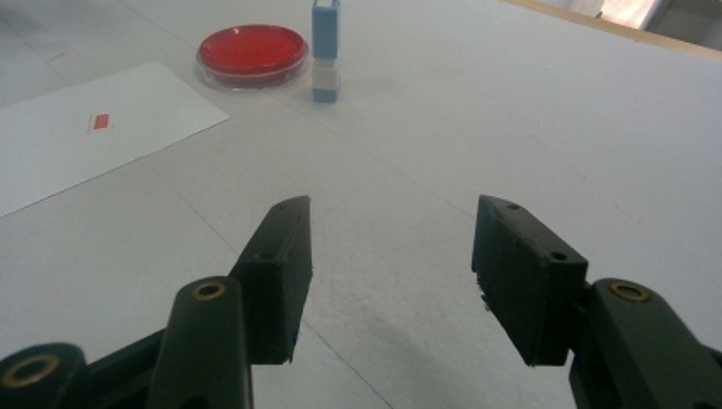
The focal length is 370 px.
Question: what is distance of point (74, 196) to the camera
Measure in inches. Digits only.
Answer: 7.2

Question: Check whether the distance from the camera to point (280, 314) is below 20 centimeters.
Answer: Yes.

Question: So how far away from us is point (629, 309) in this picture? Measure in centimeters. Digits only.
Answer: 6.1

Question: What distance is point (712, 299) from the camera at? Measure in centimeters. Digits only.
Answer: 15.6

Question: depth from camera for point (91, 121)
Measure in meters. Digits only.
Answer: 0.225

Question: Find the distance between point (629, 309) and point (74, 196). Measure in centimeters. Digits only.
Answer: 22.3

